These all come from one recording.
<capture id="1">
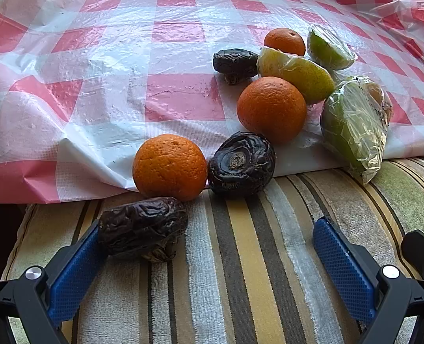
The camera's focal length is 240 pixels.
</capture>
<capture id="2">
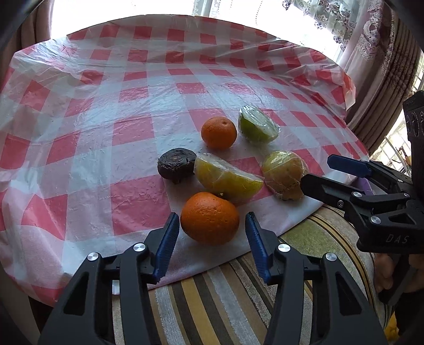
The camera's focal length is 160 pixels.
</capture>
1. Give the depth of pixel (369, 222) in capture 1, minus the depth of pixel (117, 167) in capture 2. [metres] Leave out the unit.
-0.043
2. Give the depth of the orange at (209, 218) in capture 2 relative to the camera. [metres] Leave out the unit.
0.101
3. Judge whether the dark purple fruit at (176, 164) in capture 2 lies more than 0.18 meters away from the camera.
No
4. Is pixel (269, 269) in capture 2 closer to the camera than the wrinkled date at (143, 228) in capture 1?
Yes
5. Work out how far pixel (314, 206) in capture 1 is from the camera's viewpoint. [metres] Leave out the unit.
0.122
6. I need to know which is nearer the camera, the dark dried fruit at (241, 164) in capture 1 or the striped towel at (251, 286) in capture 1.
striped towel
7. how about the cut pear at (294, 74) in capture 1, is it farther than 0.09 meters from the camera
Yes
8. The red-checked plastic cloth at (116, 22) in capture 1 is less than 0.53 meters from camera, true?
Yes
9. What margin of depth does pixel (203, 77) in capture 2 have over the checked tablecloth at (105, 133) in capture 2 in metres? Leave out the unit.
0.152
